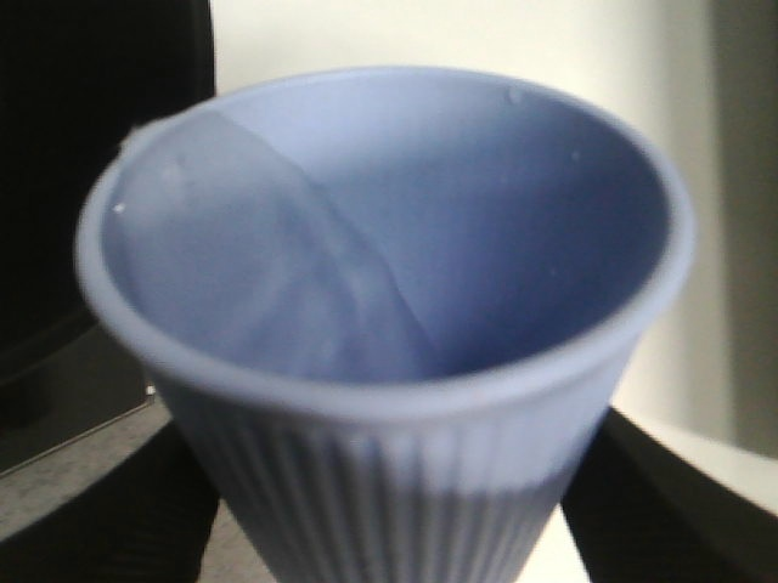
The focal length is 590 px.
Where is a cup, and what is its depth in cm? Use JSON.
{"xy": [528, 224], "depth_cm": 12.4}
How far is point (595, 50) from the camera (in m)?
0.314
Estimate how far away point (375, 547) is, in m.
0.081
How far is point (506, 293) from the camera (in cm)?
13.4
